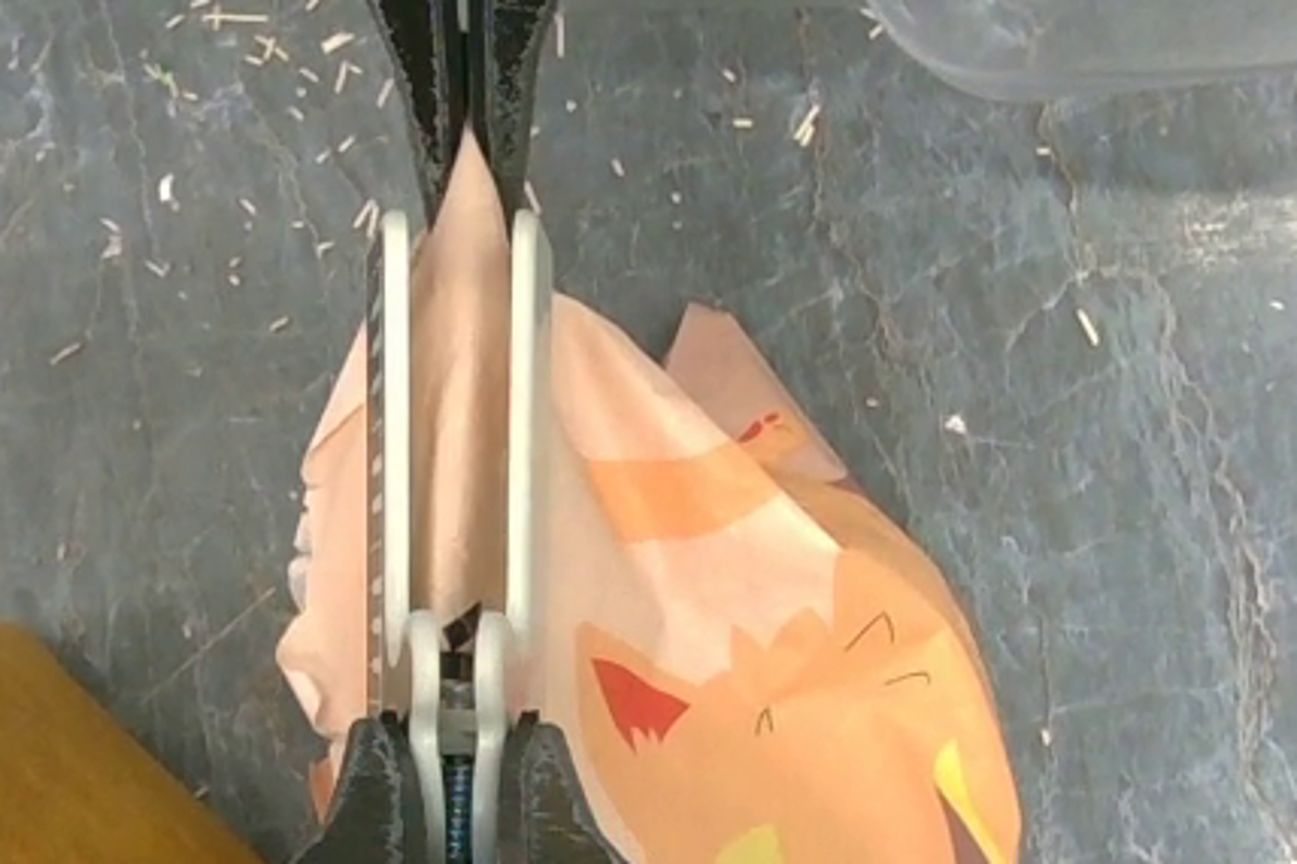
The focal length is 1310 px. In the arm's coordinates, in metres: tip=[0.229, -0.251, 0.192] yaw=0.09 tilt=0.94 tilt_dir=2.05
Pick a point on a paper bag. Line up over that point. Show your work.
Paper bag: at (759, 680)
Where the gripper would land: (688, 683)
Offset right in the picture ≈ 0.008 m
Offset up in the picture ≈ -0.001 m
Picture right, in the arm's axes = (cos(yaw), sin(yaw)) = (cos(0.09), sin(0.09)) = (0.996, 0.090)
Picture up, in the arm's axes = (-sin(yaw), cos(yaw)) = (-0.090, 0.996)
Move = offset right × picture right + offset up × picture up = 0.008 × (0.996, 0.090) + (-0.001) × (-0.090, 0.996) = (0.008, 0.000) m
Target = tip + move = (0.229, -0.251) + (0.008, 0.000) = (0.237, -0.251) m
Distance to move = √(0.008² + 0.000²) = 0.008 m
Lined up to begin with (within 0.02 m)? 0.008 < 0.02, so yes
